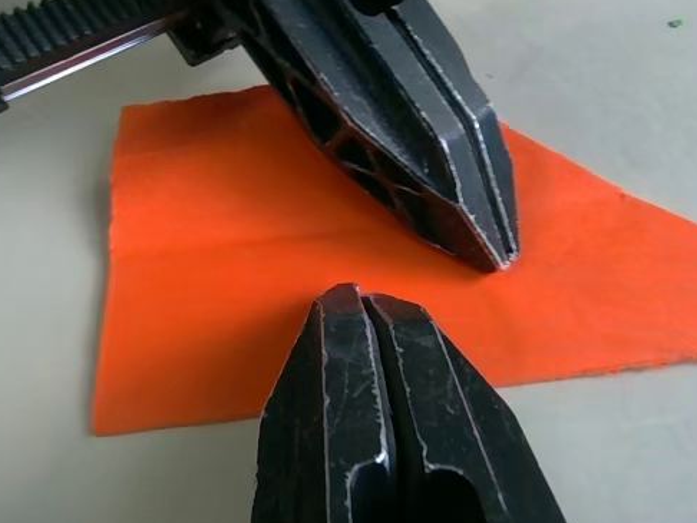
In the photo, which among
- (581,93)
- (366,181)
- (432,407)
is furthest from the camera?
(581,93)

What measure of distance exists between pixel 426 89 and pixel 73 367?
0.268 feet

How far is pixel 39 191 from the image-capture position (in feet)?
0.40

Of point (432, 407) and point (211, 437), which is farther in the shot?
point (211, 437)

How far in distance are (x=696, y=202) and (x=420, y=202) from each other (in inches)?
2.49

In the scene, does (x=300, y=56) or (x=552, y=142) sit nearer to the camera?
(x=300, y=56)

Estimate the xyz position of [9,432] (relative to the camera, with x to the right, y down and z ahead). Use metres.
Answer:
(-0.059, 0.030, 0.096)

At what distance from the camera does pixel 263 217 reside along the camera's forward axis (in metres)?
0.12

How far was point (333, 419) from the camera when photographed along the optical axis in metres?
0.06

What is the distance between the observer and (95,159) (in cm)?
12.5

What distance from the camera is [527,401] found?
0.329ft

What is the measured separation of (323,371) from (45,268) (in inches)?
2.93

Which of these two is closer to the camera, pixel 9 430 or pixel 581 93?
pixel 9 430

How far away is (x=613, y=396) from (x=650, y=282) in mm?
25

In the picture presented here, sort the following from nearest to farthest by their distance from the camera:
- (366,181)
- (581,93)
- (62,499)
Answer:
(62,499), (366,181), (581,93)

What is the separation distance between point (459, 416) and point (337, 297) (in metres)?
0.03

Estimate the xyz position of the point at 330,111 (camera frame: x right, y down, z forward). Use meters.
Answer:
(-0.003, -0.028, 0.104)

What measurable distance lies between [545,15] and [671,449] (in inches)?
4.64

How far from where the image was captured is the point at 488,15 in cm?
15.7

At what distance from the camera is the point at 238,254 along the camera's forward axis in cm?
11.2

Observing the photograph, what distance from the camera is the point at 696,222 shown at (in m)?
0.12

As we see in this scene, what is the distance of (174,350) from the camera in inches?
4.01

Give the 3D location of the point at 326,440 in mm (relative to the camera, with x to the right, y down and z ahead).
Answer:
(-2, 19, 61)
